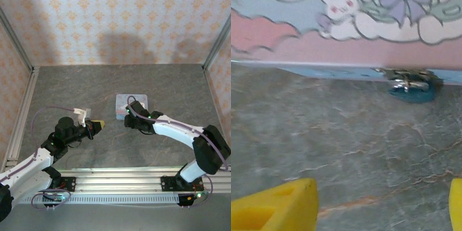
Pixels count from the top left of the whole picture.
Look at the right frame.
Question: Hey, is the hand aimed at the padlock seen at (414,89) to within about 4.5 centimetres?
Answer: Yes

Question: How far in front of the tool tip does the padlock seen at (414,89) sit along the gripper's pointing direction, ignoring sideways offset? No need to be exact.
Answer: 5 centimetres

